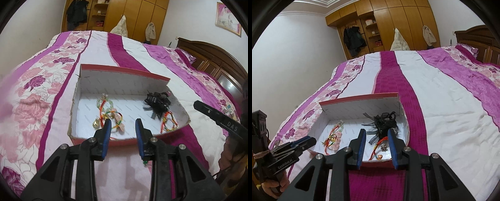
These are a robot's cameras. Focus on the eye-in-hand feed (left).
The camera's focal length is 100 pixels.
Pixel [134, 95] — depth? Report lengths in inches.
11.8 in.
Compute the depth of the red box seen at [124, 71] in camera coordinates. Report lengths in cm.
23.7 cm.
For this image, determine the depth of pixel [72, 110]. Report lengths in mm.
150 mm.
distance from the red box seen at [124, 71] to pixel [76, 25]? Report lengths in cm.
301.1 cm.
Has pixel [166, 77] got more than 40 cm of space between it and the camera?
Nope.
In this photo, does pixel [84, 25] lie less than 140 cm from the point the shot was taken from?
Nope.
